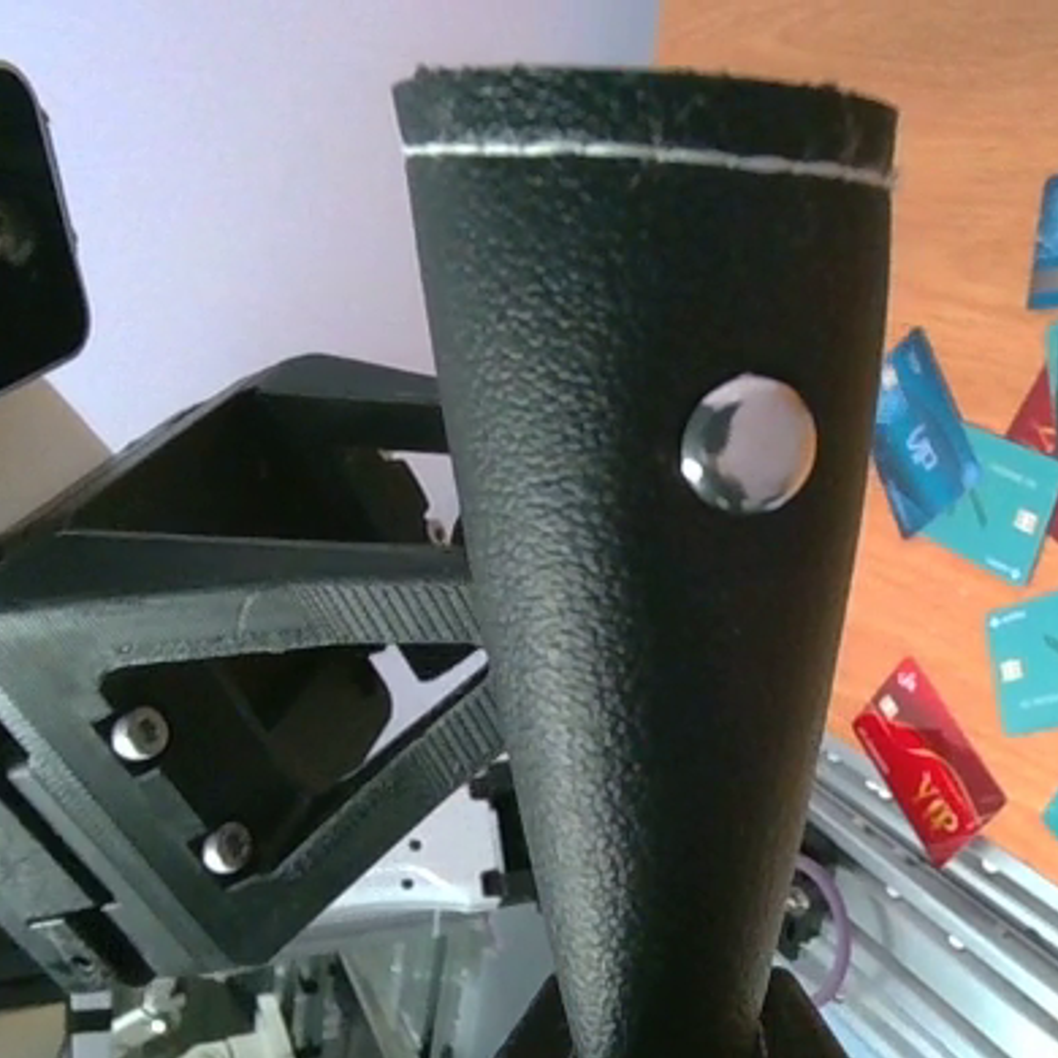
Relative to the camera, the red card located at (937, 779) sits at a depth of 48 cm.
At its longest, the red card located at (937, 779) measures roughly 8 cm.
